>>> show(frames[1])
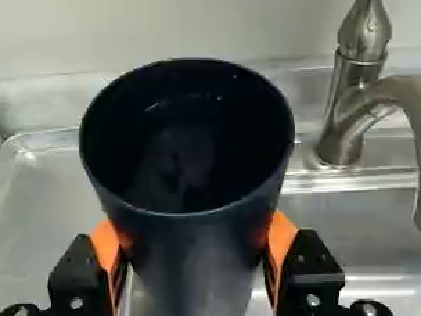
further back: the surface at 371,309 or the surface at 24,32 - The surface at 24,32.
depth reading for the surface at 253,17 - 0.42 m.
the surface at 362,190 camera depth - 0.43 m.
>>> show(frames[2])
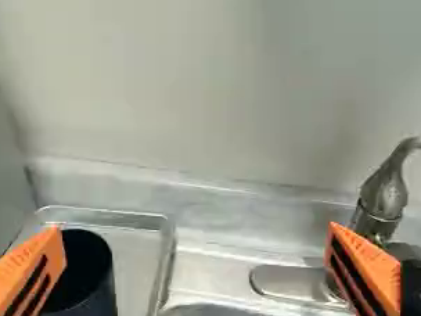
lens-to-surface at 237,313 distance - 0.45 m.
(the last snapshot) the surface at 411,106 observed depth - 0.43 m.
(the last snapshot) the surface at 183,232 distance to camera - 0.55 m.
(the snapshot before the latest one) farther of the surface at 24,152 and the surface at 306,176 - The surface at 24,152.
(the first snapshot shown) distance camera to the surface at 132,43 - 0.45 m.
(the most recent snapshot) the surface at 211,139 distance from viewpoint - 0.49 m.
